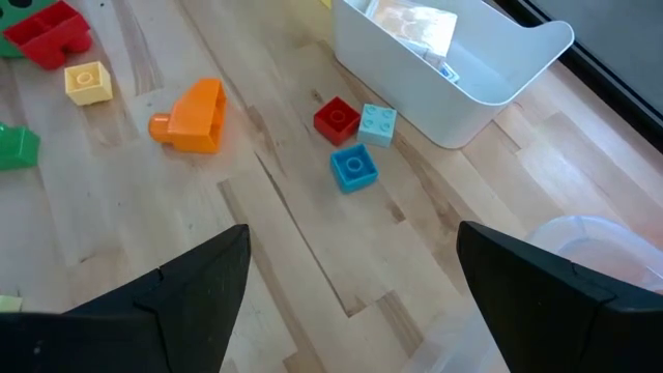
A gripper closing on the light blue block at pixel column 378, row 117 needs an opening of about 3.1 cm.
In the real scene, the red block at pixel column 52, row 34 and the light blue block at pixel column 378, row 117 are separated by 32.0 cm, point to point.
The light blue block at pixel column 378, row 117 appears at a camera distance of 31.6 cm.
